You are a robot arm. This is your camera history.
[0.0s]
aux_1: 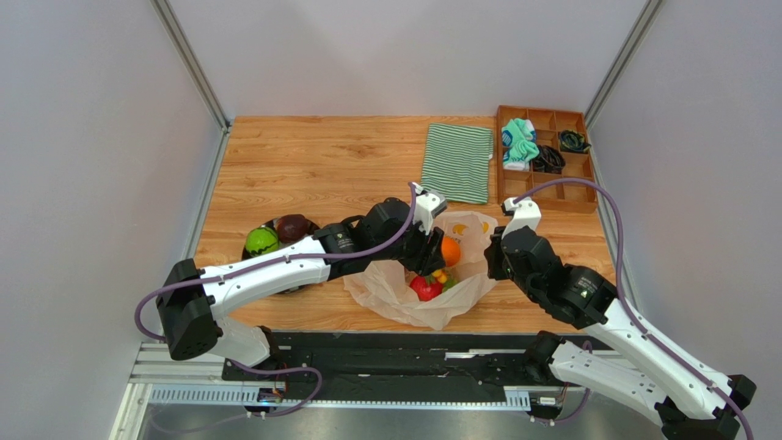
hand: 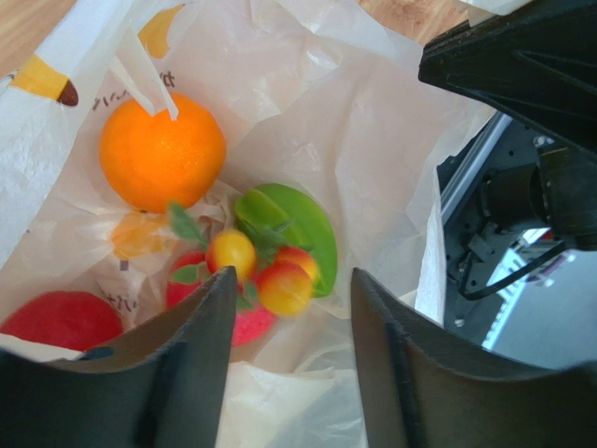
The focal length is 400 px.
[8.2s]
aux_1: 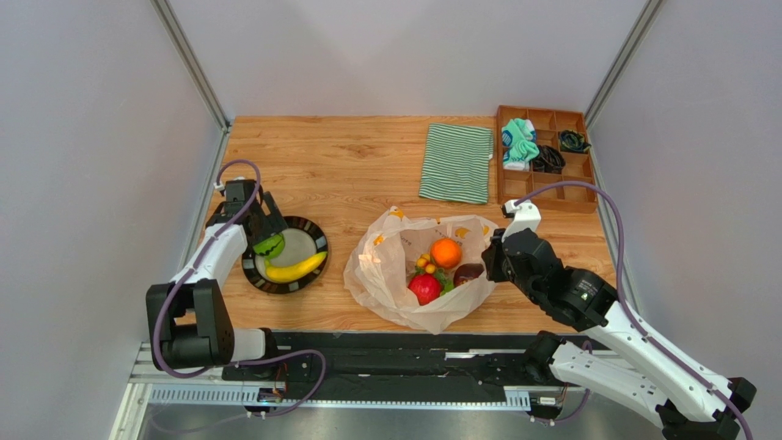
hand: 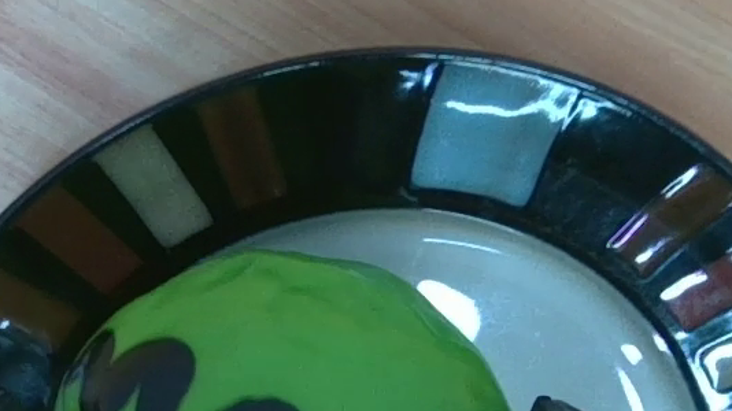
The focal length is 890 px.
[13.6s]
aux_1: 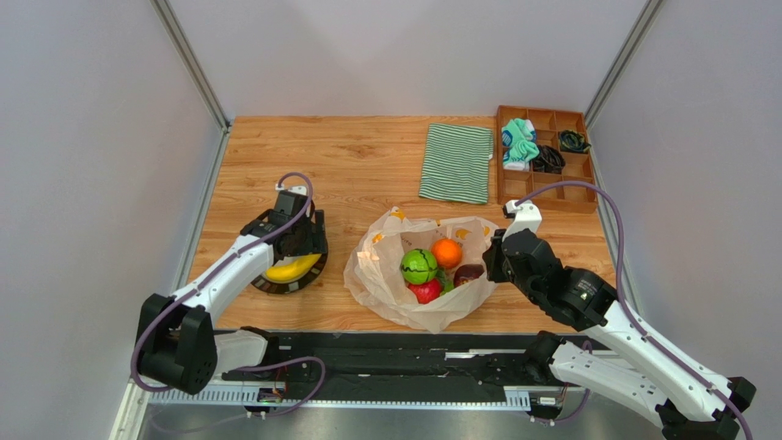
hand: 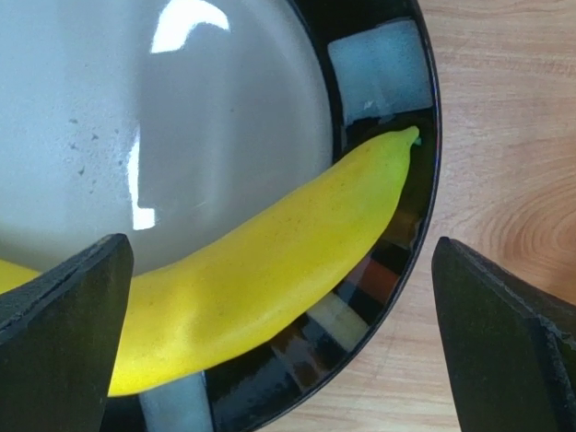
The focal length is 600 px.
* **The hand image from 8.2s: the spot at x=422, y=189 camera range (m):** 0.188
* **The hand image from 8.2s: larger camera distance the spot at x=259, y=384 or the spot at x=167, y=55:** spot at x=167, y=55
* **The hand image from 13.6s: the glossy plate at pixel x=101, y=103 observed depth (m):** 0.193
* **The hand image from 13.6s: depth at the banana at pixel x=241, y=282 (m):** 0.179
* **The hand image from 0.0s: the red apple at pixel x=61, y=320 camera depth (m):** 0.227
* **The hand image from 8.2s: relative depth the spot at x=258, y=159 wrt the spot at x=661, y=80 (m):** -0.034
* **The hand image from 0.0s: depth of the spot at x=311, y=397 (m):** 0.251
